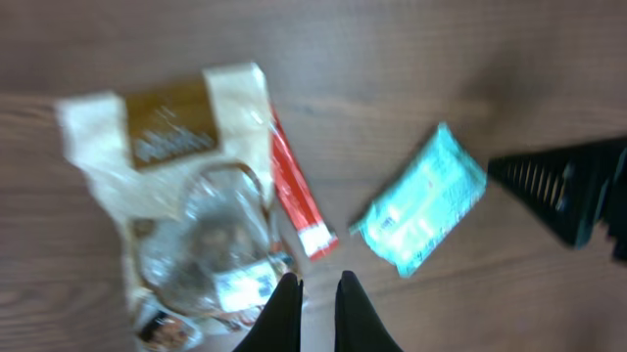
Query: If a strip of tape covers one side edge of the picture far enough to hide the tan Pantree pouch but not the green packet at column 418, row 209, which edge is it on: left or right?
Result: left
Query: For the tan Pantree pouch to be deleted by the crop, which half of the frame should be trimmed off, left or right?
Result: left
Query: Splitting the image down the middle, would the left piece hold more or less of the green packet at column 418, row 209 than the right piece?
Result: less
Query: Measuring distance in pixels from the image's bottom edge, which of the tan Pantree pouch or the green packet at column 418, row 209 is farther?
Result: the tan Pantree pouch
